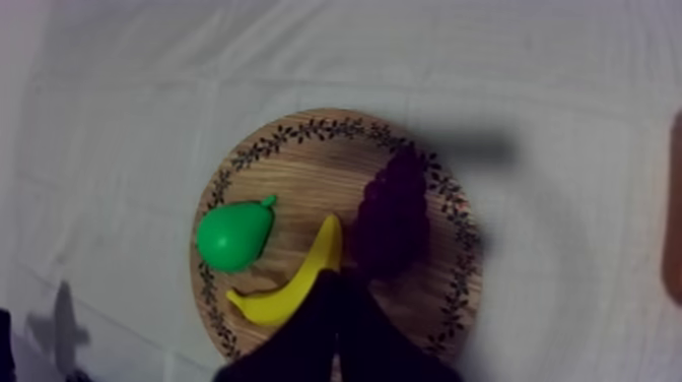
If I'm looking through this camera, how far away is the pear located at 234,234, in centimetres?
It's roughly 35.9 cm from the lens.
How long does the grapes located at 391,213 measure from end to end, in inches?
I'd guess 3.6 in.
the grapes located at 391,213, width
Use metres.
About 0.060 m across.
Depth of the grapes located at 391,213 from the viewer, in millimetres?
It's about 327 mm away.
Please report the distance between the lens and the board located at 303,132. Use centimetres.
The camera is 39.4 cm from the board located at 303,132.
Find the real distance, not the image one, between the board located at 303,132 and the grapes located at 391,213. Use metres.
Approximately 0.131 m.
